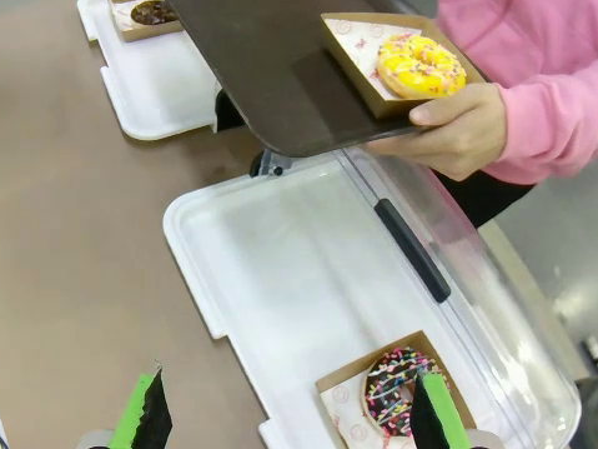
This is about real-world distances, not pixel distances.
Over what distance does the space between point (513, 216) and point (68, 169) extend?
194.1 centimetres

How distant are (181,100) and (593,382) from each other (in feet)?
4.470

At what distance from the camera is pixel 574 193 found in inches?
86.00

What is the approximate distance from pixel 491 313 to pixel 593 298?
5.763ft

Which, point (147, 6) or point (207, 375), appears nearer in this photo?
point (207, 375)

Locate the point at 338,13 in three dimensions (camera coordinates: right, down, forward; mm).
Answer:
(43, -221, 435)

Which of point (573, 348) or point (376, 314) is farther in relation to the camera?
point (573, 348)

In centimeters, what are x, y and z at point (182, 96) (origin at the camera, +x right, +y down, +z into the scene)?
(-17.4, -19.5, 65.1)

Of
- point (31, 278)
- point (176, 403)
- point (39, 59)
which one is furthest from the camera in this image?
point (39, 59)

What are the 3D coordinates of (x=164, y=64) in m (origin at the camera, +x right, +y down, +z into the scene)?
(-0.218, -0.265, 0.686)

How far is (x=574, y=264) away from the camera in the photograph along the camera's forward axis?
1.908 m

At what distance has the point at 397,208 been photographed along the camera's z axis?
1.938 feet

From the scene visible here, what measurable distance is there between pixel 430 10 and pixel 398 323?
3.014m

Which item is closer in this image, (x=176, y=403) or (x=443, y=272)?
(x=176, y=403)

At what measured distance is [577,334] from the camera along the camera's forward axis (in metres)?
1.697

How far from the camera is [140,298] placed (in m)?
0.477

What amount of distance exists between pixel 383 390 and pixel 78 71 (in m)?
0.660

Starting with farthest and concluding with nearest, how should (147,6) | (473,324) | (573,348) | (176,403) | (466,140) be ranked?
(573,348), (147,6), (473,324), (176,403), (466,140)

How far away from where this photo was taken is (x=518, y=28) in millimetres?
523

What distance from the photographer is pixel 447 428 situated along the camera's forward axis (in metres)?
0.102

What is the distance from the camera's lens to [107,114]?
24.23 inches

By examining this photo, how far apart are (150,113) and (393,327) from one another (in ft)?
1.466

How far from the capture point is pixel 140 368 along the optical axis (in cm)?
43.5
